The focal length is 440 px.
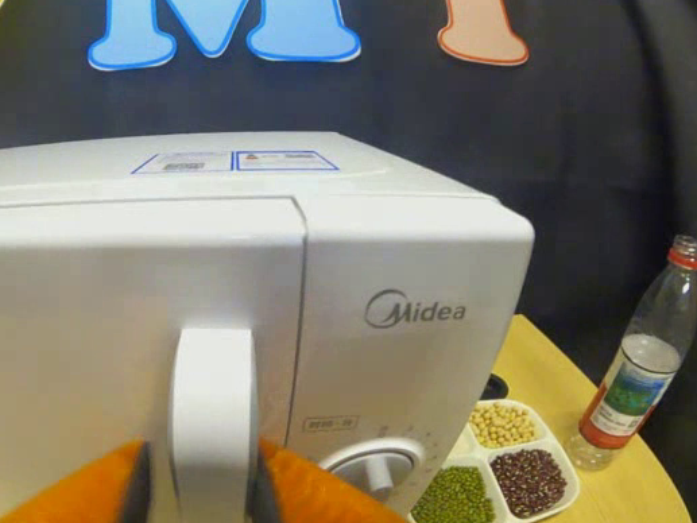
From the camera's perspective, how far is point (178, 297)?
104mm

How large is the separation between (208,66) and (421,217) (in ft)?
1.588

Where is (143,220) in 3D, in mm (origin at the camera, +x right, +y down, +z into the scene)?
(-49, -12, 99)

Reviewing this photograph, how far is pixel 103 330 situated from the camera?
0.104 m

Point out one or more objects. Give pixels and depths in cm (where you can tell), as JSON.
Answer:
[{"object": "divided tray", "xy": [496, 480], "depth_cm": 28.7}, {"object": "clear bottle", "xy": [637, 361]}, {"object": "vertical handle", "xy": [213, 442], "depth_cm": 9.6}]

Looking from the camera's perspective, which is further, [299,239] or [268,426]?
[268,426]

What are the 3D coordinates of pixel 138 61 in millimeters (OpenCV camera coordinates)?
(-238, -292, 451)

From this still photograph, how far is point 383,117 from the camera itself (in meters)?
0.555

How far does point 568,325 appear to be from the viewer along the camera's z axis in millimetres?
684

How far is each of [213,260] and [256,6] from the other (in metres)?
0.520

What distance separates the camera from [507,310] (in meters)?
0.131

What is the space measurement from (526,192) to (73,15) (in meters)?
0.664

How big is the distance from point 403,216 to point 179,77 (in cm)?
48.4

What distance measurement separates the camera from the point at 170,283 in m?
0.102

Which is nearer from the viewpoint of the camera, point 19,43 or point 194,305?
point 194,305

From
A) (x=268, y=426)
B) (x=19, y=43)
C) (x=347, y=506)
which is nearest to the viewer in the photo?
(x=347, y=506)

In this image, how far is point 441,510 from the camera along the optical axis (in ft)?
0.847

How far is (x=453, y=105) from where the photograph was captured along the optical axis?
56.0 centimetres
